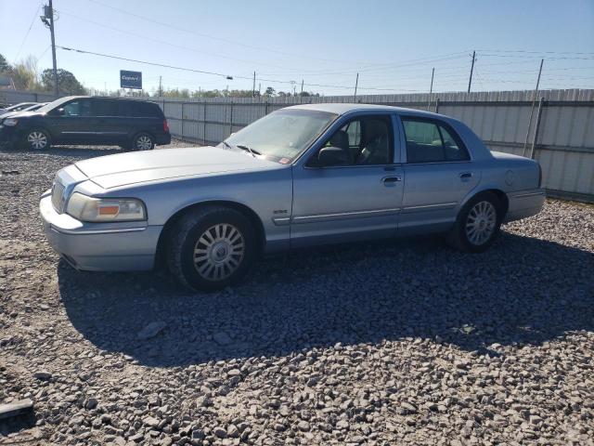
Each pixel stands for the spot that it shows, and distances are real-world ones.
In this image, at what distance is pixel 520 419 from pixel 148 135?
590 inches

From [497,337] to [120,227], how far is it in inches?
120

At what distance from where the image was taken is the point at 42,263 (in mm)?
4668

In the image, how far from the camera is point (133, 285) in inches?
168

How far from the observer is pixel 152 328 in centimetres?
352

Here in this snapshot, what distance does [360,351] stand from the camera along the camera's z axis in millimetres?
3375

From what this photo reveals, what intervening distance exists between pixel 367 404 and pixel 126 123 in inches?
573

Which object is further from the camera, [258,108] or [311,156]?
[258,108]

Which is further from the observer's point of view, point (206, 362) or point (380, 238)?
point (380, 238)

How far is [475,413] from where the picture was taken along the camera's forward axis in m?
2.75

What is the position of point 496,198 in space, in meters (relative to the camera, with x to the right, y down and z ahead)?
(2.39, -0.30, 5.80)

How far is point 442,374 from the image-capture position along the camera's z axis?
10.3 ft

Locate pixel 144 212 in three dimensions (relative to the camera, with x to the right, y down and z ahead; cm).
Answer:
(-121, -8, 381)

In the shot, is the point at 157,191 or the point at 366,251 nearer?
the point at 157,191

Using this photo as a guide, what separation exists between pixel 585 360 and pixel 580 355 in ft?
0.26

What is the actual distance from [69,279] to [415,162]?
3.59 m

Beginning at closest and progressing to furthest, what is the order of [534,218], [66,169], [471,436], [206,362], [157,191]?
[471,436] < [206,362] < [157,191] < [66,169] < [534,218]

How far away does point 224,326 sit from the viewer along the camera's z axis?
143 inches

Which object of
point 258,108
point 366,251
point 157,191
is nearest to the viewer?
point 157,191

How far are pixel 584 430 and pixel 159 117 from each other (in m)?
15.5

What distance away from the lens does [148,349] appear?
3266 mm

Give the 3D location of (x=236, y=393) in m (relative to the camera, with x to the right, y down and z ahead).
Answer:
(-0.36, 1.00, 2.83)

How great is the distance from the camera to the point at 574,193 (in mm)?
9797
